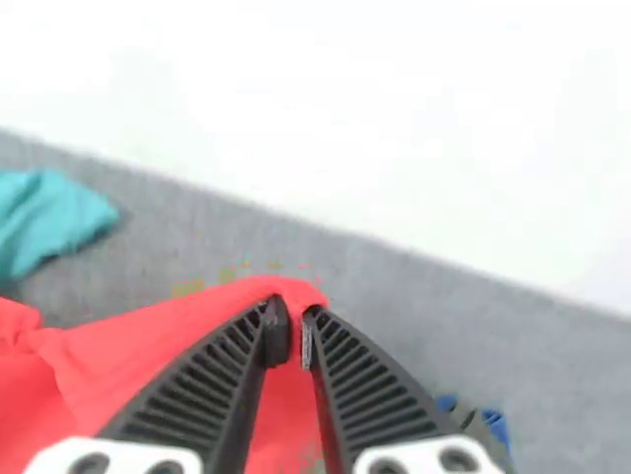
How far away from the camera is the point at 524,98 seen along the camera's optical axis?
0.33 meters

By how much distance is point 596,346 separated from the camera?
0.49 metres

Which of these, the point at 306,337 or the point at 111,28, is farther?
the point at 111,28

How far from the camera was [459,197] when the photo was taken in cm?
42.2

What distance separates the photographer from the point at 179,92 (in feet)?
1.27

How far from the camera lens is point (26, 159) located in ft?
1.46

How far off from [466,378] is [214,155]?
1.064 ft

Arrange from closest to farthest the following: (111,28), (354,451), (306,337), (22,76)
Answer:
(354,451) < (306,337) < (111,28) < (22,76)

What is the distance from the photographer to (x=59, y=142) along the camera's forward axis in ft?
1.51

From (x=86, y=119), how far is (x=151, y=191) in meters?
0.09

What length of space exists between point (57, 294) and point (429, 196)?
1.118 feet

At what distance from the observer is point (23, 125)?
0.45 m

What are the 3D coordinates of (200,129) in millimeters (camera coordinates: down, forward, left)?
(-99, 415, 106)

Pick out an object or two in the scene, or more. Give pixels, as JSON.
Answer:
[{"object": "red shirt", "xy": [147, 366]}]

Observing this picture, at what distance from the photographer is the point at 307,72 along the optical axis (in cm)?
34.7

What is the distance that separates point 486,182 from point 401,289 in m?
0.14

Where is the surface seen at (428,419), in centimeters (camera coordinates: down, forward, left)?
(3.4, 8.3, -2.1)
